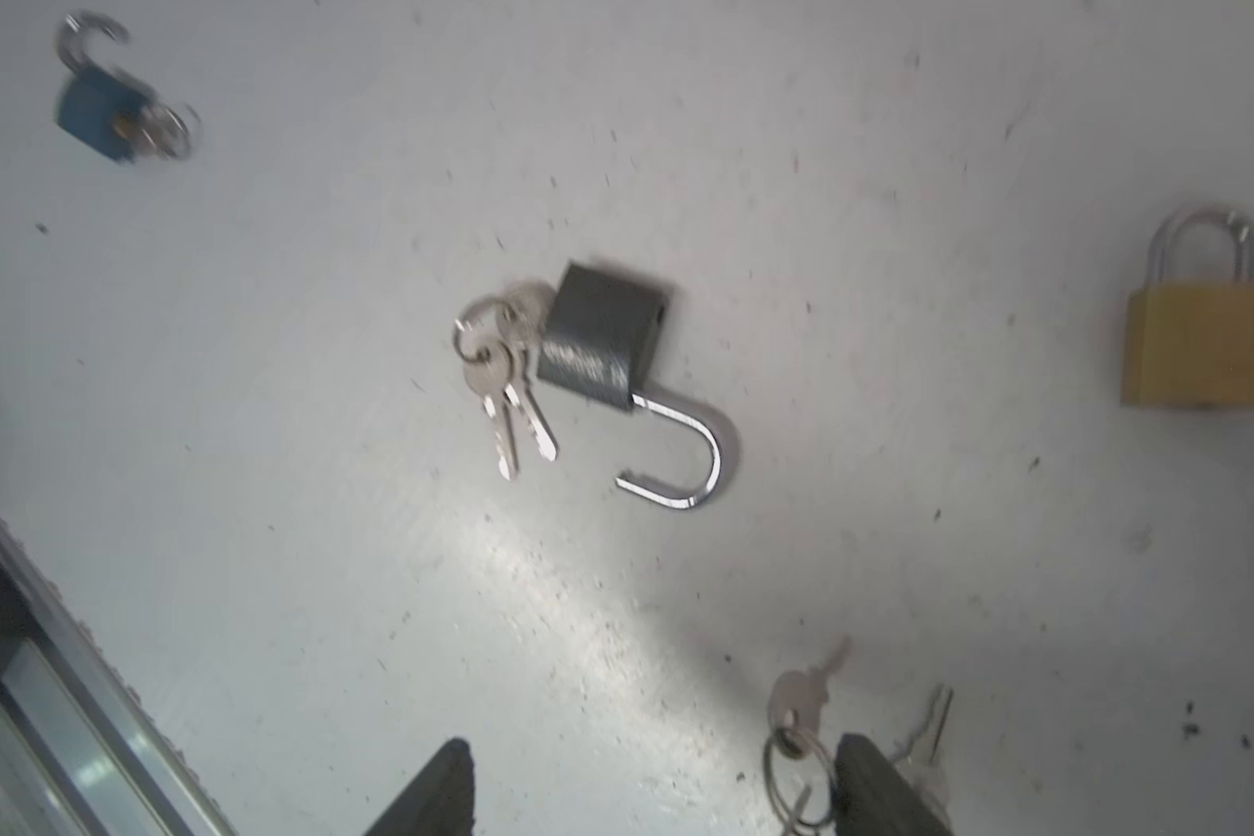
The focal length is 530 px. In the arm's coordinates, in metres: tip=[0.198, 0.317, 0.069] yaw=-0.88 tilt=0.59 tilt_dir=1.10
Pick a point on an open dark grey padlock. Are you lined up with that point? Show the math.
Open dark grey padlock: pixel (606, 324)
Going straight down, the gripper lands at: (686, 686)
Error right in the picture ≈ -0.017 m
Error up in the picture ≈ 0.091 m
Picture right, in the arm's axes = (cos(yaw), sin(yaw)) = (cos(-0.88), sin(-0.88)) = (0.637, -0.771)
Picture up, in the arm's axes = (-sin(yaw), cos(yaw)) = (0.771, 0.637)
Move = error right × picture right + error up × picture up = -0.017 × (0.637, -0.771) + 0.091 × (0.771, 0.637) = (0.059, 0.071) m
Goal = tip + move = (0.198, 0.317) + (0.059, 0.071) = (0.257, 0.388) m
Distance to move = √(0.059² + 0.071²) = 0.092 m
Lined up (within 0.02 m)? 0.092 ≥ 0.02, so no
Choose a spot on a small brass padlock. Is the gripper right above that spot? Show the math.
Small brass padlock: pixel (1200, 342)
Going straight down, the gripper lands at: (686, 686)
Error right in the picture ≈ 0.111 m
Error up in the picture ≈ 0.077 m
Picture right, in the arm's axes = (cos(yaw), sin(yaw)) = (cos(-0.88), sin(-0.88)) = (0.637, -0.771)
Picture up, in the arm's axes = (-sin(yaw), cos(yaw)) = (0.771, 0.637)
Move = error right × picture right + error up × picture up = 0.111 × (0.637, -0.771) + 0.077 × (0.771, 0.637) = (0.130, -0.037) m
Goal = tip + move = (0.198, 0.317) + (0.130, -0.037) = (0.328, 0.280) m
Distance to move = √(0.130² + (-0.037)²) = 0.135 m
Lined up (within 0.02 m)? 0.135 ≥ 0.02, so no
